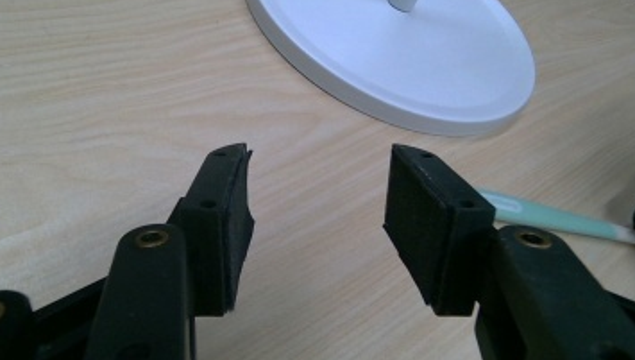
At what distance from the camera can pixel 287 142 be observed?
0.179 m

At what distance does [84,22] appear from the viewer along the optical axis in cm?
17.6

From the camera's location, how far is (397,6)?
0.256 metres

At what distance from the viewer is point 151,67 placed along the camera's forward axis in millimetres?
176

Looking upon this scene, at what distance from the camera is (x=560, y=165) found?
24.5 cm

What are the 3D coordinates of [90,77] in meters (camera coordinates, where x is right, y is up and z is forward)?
(-0.099, 0.044, 0.161)

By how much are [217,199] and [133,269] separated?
0.072ft

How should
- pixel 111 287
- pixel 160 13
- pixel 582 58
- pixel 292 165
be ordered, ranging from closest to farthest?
pixel 111 287 → pixel 292 165 → pixel 160 13 → pixel 582 58

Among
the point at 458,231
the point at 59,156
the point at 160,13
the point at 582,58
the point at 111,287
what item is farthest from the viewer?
the point at 582,58

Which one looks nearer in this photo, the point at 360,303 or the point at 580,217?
the point at 360,303

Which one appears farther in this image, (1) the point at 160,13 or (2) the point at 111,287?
(1) the point at 160,13

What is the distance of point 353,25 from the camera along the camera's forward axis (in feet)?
0.756

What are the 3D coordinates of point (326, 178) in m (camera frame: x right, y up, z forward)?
(0.004, 0.001, 0.176)

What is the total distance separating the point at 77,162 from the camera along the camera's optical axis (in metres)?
0.140

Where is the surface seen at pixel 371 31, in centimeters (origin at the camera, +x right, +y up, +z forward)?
(3.2, 8.9, 23.3)

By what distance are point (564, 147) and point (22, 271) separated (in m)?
0.293

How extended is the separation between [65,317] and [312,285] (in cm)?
9.4

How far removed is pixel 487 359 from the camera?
0.076m

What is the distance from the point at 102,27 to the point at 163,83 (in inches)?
1.72

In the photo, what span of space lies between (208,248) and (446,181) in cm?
5.4

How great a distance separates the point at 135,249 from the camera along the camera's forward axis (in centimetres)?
6.8

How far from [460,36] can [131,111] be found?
0.217m
